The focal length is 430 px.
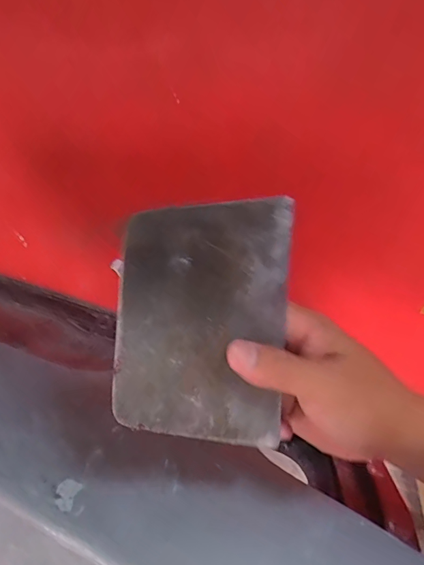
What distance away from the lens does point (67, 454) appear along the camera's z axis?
276 millimetres

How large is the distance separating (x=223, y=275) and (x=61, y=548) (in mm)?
181

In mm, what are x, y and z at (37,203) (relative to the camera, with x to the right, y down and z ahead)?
(-527, -240, 1293)

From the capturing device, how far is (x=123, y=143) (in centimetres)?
115.6

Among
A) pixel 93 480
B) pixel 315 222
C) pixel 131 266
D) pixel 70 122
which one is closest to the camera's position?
pixel 131 266

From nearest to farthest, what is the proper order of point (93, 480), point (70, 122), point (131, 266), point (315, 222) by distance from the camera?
point (131, 266), point (93, 480), point (70, 122), point (315, 222)

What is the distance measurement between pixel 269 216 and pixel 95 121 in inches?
39.67

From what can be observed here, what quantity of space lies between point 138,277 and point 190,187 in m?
1.076

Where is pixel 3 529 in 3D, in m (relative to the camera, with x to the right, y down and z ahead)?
(-0.122, 0.144, 0.250)

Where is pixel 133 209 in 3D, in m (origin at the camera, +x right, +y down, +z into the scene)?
(-0.250, -0.235, 1.372)

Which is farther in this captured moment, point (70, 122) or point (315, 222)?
point (315, 222)

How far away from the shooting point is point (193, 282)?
0.237 meters

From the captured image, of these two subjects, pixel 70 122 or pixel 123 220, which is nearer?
pixel 70 122

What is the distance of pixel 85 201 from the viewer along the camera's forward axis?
1.312 metres

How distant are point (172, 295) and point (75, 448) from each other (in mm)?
131

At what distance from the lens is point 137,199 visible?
1.342 meters

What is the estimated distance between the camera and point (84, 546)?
9.49 inches

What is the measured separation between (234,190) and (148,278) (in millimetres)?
999

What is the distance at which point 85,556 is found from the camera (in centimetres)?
24.0

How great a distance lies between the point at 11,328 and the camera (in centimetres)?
55.8

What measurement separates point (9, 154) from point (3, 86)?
0.179 meters

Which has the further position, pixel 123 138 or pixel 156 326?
pixel 123 138

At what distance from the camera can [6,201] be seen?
1276 millimetres
